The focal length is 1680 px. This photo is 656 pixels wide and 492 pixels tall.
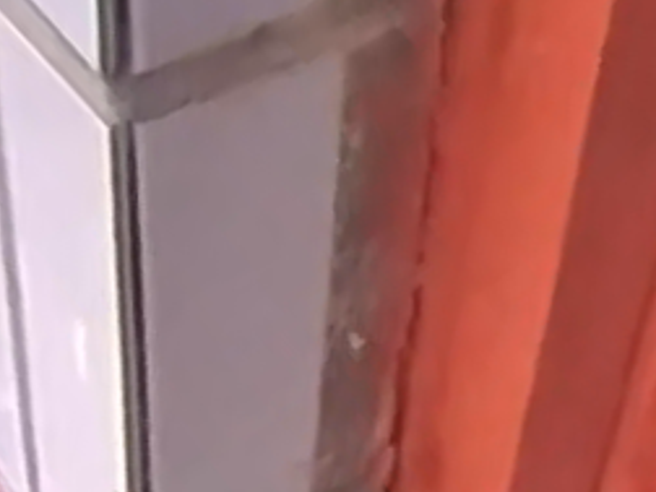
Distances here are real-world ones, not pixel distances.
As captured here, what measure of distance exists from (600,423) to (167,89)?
7.40 inches

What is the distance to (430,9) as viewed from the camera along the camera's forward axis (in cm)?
42.6

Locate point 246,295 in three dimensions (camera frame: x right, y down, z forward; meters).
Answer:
(-0.022, 0.014, 0.455)

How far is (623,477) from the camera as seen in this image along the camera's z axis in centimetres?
51.5

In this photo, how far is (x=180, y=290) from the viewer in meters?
0.444

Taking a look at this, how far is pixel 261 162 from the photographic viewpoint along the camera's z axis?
426mm

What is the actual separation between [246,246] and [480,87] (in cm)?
7.4

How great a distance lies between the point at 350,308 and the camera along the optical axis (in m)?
0.498

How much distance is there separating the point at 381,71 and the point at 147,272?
0.080 meters

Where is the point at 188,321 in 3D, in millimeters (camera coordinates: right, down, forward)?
(-38, 21, 454)

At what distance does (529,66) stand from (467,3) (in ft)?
0.074

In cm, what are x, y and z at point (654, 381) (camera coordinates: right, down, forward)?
(9.4, 3.9, 48.4)

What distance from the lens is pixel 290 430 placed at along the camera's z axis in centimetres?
50.5

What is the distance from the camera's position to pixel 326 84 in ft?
1.383

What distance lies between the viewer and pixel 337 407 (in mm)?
537

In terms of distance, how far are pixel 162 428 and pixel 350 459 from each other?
0.091 metres

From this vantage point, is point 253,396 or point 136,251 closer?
point 136,251

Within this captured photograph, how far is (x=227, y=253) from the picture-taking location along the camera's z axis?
0.440m

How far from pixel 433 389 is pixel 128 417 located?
0.351 feet

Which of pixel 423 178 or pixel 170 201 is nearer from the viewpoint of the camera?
pixel 170 201
